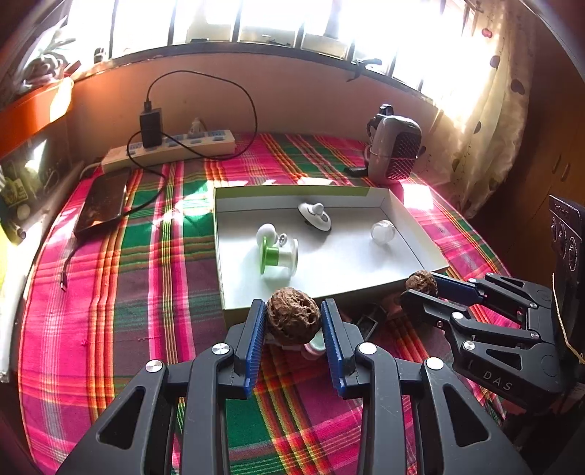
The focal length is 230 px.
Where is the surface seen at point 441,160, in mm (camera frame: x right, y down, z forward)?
(528, -312, 629)

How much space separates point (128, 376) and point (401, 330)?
0.241 metres

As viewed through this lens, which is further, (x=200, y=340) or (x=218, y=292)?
(x=218, y=292)

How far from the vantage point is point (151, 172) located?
30.3 cm

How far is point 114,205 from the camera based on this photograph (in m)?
0.218

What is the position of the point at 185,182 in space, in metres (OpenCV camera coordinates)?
(-0.153, -0.094, 0.289)

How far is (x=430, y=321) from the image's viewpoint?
126 mm

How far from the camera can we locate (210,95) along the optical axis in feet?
1.223

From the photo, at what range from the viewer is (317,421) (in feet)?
0.415

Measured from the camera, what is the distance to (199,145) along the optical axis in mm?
336

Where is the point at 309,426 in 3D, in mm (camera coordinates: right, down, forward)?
(12, 126, 123)

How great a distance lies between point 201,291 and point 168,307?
1.31 inches

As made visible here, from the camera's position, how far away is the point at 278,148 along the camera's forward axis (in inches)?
16.61

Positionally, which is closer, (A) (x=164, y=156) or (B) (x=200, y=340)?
(B) (x=200, y=340)

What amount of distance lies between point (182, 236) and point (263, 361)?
6.01 inches

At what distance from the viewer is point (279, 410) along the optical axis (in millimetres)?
129

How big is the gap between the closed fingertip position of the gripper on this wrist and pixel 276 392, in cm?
7.0

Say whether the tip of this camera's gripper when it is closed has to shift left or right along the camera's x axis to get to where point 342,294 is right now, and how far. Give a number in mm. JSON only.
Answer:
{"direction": "right", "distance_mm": 38}

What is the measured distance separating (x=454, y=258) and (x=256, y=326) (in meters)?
0.323

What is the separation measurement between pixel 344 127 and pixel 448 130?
1.337ft

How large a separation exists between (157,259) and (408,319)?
259mm

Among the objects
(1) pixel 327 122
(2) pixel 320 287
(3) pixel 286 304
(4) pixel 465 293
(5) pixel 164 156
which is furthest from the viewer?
(1) pixel 327 122

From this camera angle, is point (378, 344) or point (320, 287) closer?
point (378, 344)

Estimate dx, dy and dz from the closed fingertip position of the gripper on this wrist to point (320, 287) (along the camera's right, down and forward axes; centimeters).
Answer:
(2.7, 0.1, 7.7)

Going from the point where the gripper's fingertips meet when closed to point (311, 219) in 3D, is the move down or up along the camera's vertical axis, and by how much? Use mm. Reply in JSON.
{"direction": "up", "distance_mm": 66}

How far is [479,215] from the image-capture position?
2.202 ft

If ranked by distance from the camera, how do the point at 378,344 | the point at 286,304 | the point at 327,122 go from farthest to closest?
the point at 327,122 > the point at 378,344 > the point at 286,304
